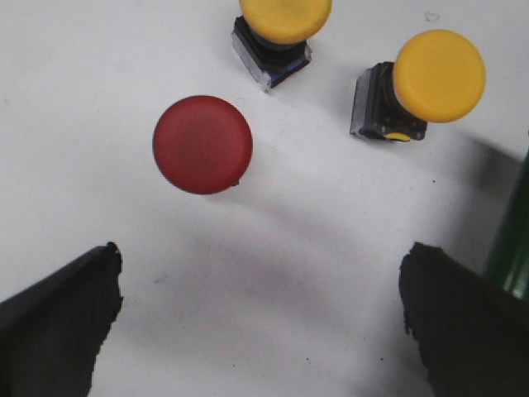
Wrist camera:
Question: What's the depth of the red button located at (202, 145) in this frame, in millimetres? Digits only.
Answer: 154

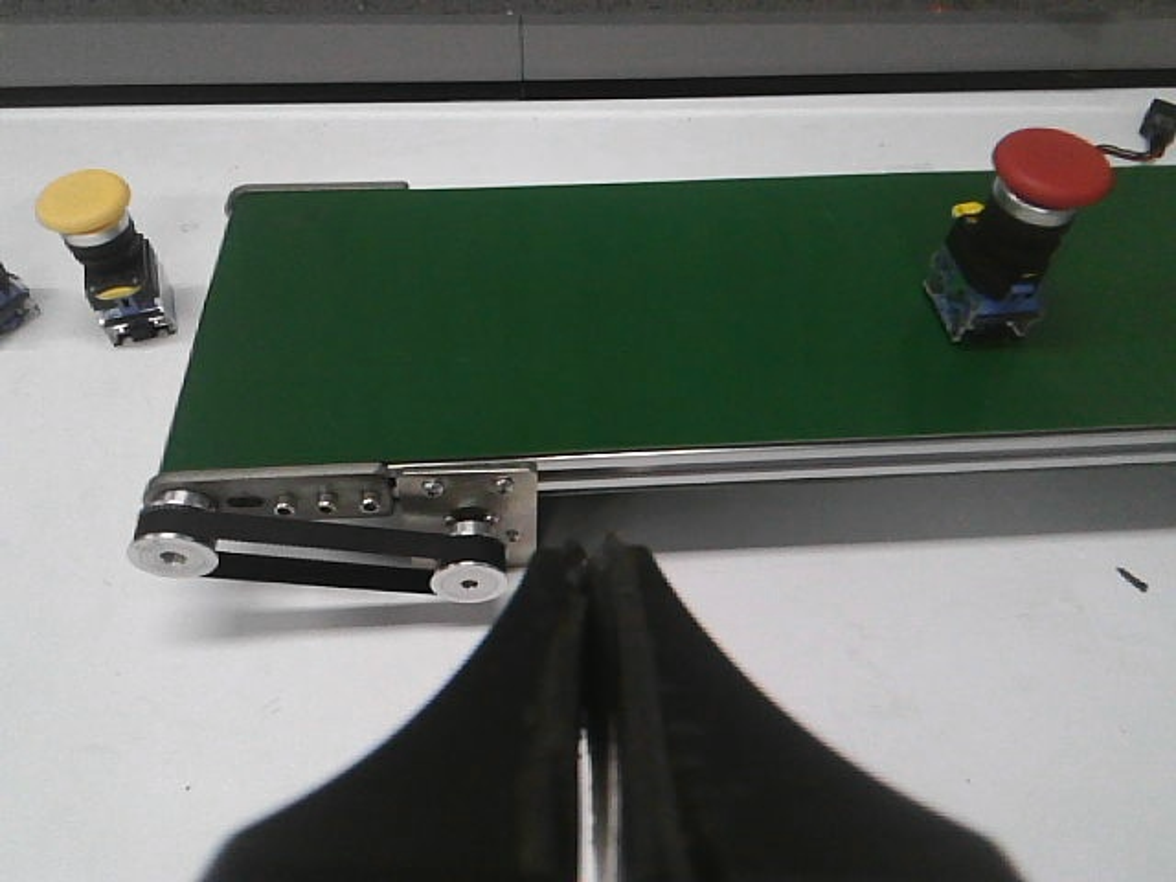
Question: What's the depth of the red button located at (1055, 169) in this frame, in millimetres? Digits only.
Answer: 302

